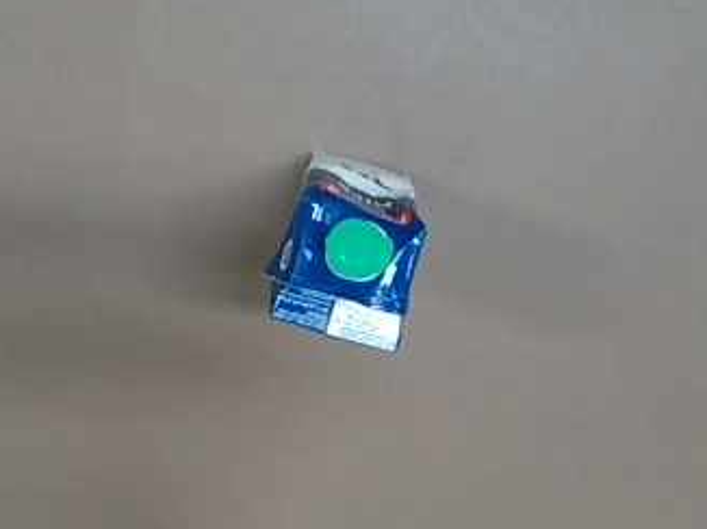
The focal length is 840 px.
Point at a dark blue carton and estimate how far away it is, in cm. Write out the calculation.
Pixel: (341, 272)
Edges: (287, 233), (415, 266)
Size in pixels = √((415 - 287)² + (266 - 233)²) = 132 px
Physical size ≈ 7.2 cm
Depth = focal length × physical size / size in pixels = 840 × 7.2 / 132 = 45.8 cm
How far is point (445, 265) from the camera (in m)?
0.647
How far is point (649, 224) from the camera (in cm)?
64.2
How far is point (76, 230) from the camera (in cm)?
64.0
